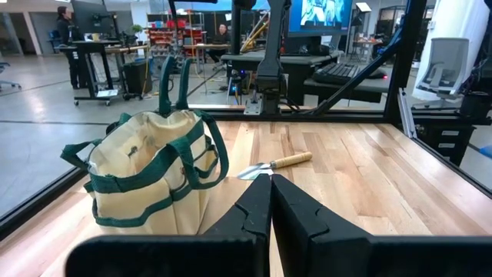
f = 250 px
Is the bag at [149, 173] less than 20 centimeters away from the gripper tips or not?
yes
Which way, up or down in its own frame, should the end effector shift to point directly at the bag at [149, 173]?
down
